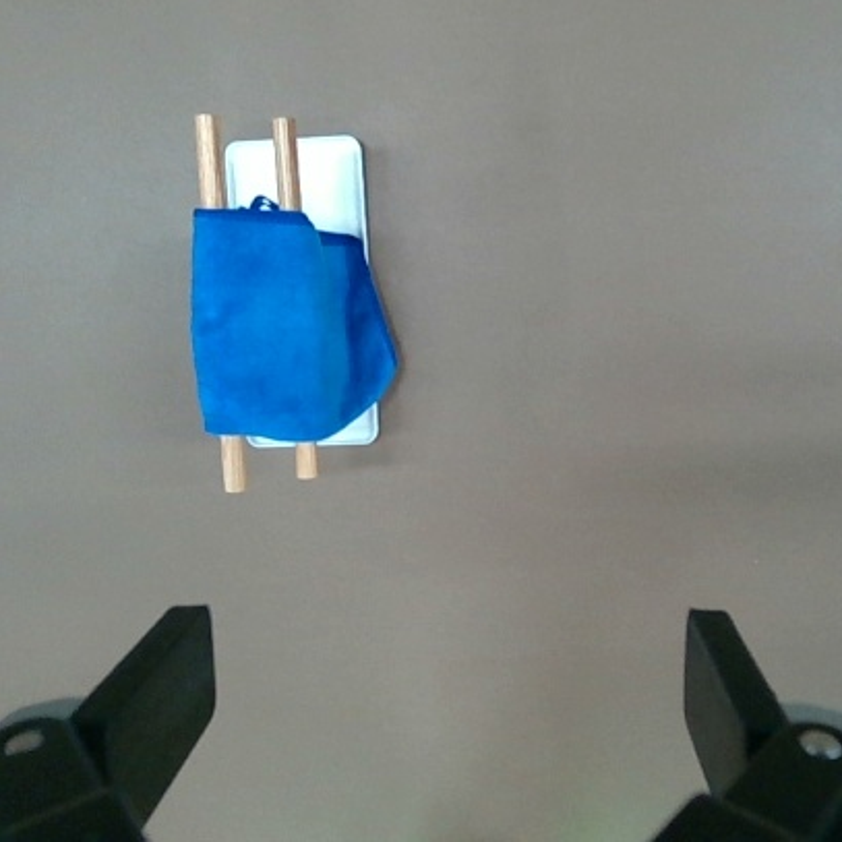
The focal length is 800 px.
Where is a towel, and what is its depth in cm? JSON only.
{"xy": [294, 350], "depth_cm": 52.3}
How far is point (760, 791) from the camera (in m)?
0.095
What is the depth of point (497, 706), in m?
0.670
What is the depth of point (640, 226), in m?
0.625
